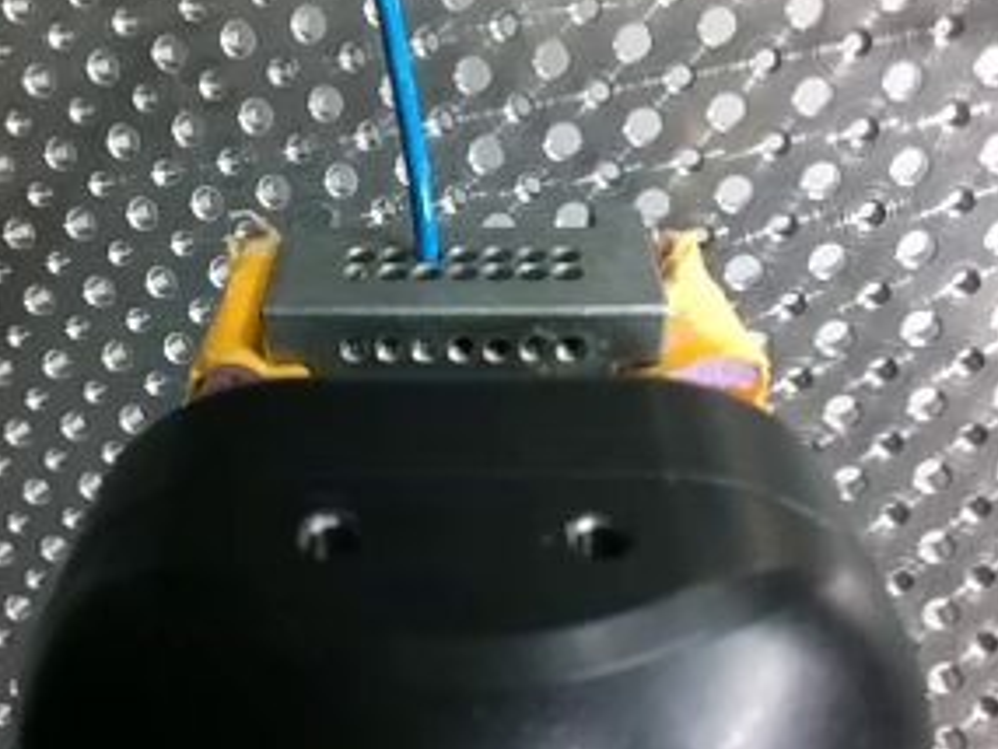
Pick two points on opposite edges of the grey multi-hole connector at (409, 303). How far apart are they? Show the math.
True span ≈ 4.3 cm
Opposite edges: (263, 311), (662, 291)
Span in the image = √((662 - 263)² + (311 - 291)²) = 400 px
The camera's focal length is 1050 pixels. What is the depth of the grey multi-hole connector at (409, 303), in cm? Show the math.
Distance from the camera = focal length · true span / span in the image = 1050 · 4.3 / 400 = 11.3 cm
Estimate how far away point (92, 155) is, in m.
0.296
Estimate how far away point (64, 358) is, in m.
0.321
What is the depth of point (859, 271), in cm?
26.2
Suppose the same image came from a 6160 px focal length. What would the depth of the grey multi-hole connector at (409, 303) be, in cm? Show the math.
Distance from the camera = focal length · true span / span in the image = 6160 · 4.3 / 400 = 66.2 cm
